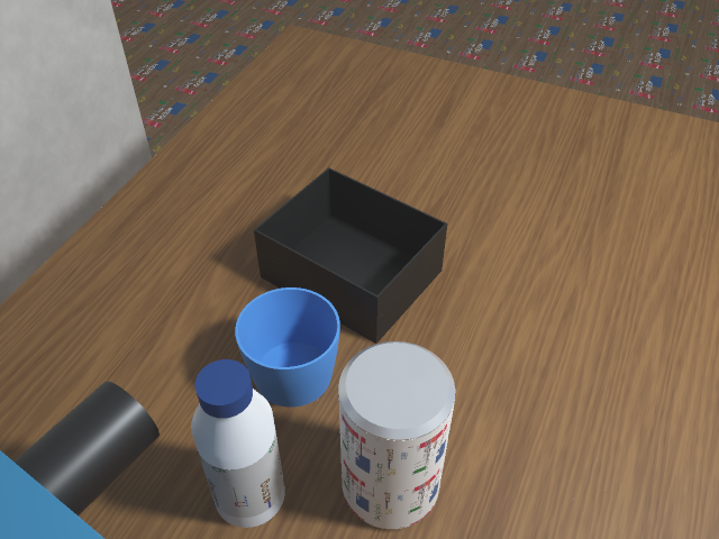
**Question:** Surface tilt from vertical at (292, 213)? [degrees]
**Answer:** 0°.

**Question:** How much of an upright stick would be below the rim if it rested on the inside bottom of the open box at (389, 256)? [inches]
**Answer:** 2 inches.

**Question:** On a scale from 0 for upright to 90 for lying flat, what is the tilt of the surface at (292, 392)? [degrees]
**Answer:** 8°.

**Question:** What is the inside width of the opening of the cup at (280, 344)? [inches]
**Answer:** 3 inches.

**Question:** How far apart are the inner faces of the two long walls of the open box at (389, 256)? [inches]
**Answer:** 4 inches.

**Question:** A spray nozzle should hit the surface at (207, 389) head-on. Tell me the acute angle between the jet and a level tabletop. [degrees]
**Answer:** 90°.

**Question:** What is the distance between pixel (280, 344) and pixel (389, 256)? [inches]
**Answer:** 5 inches.

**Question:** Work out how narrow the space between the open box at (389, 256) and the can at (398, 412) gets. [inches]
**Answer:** 3 inches.

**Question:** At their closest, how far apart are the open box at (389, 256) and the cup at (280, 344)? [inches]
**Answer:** 1 inch.

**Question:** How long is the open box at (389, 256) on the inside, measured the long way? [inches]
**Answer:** 5 inches.

